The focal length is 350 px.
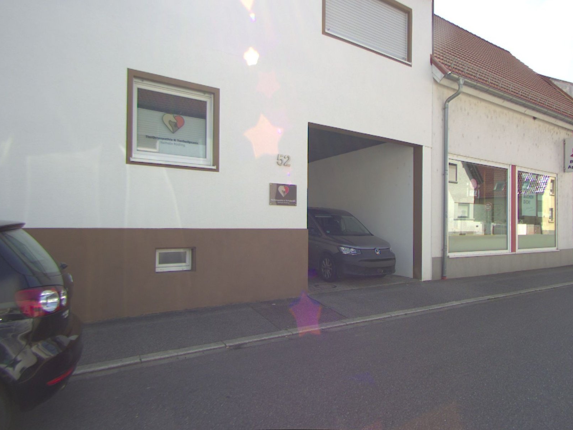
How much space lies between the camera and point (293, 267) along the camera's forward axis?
6923 millimetres

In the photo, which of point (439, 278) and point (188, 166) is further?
point (439, 278)

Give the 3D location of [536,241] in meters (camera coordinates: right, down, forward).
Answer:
(9.01, 0.93, 12.40)

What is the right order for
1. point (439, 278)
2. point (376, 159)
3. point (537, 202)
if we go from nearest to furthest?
point (439, 278), point (376, 159), point (537, 202)

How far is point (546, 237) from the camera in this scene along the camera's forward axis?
499 inches

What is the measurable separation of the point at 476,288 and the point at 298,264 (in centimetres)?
435

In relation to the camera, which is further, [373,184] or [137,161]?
[373,184]

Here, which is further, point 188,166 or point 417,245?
point 417,245

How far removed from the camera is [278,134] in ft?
22.2

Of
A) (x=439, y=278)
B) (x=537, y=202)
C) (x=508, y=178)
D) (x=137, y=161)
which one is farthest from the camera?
(x=537, y=202)

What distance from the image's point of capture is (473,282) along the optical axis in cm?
876

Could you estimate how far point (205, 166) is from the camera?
20.0 feet

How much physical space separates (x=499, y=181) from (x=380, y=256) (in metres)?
5.98

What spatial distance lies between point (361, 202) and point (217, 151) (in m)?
5.96

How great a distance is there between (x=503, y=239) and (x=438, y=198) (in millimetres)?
3593

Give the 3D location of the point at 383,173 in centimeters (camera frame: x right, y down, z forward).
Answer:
(281, -117, 1019)

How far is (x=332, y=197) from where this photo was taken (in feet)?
40.1

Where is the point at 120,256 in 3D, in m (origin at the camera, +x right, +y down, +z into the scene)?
(-2.49, 0.60, 5.36)

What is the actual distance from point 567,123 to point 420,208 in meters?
8.72

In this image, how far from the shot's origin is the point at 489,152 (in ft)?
35.0

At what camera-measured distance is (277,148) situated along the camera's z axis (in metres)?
6.79

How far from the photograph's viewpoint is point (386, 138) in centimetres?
881

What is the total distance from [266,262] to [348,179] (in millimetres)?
5809
